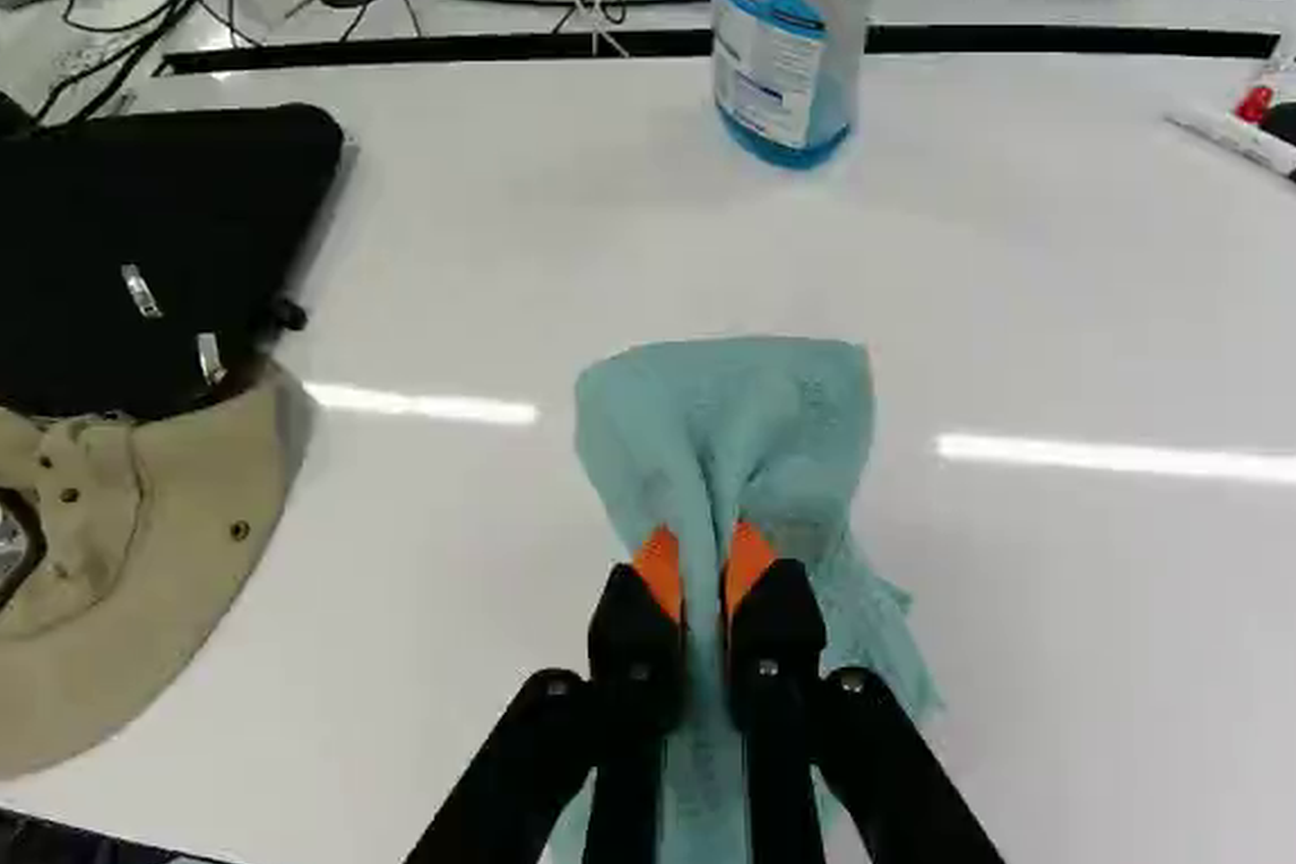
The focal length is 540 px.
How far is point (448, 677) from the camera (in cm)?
28.9
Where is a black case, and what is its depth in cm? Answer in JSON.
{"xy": [136, 229], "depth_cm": 35.3}
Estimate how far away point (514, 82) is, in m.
0.456
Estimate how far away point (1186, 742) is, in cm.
25.1
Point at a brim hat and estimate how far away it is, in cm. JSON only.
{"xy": [170, 546], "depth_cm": 32.4}
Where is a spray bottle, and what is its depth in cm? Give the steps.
Location: (790, 37)
Endpoints: (711, 28), (867, 28)
Apparent size = 867 - 711 = 156 px
True size ≈ 10.1 cm
Depth = focal length * true size / apparent size = 540 * 10.1 / 156 = 35.0 cm
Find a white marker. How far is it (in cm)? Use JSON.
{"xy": [1233, 134], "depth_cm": 37.2}
